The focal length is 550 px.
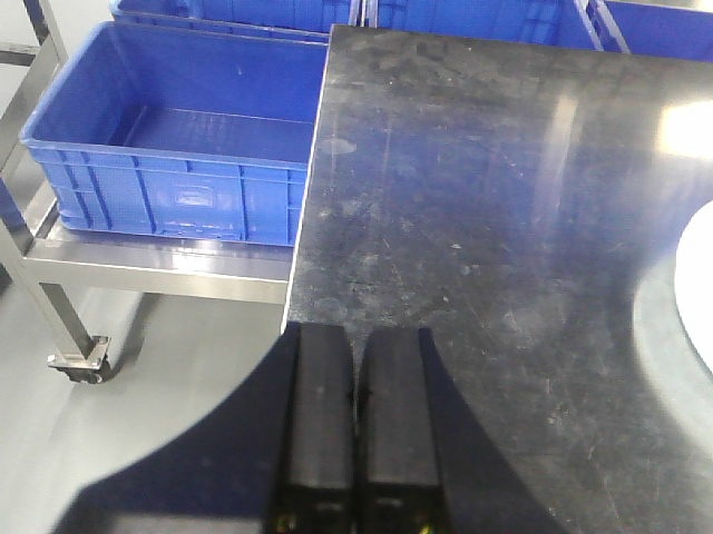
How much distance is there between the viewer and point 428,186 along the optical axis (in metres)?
0.36

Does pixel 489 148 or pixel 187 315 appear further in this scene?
pixel 187 315

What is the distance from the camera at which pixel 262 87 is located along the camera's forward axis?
3.318ft

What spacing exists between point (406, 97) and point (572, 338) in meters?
0.22

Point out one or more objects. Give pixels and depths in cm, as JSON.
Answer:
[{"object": "plate", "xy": [683, 292], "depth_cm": 31.0}, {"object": "open blue crate", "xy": [166, 134], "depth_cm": 100.8}]

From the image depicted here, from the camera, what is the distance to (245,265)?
81.5cm

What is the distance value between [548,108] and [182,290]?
58.9 centimetres

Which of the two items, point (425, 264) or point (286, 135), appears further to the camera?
point (286, 135)

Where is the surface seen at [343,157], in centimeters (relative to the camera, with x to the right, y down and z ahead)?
(0.1, -5.6, 37.5)

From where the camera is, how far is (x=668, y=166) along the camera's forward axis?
15.48 inches

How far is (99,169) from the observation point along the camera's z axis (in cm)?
74.4

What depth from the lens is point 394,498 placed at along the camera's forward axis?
0.08 metres

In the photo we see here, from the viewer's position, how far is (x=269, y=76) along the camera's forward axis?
995 millimetres

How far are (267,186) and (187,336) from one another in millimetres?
590

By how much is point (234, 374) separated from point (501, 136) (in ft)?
2.96

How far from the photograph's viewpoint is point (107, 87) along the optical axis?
3.076 ft

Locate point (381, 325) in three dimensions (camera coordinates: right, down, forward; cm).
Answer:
(2.0, 4.4, 28.5)

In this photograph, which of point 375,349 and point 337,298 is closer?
point 375,349
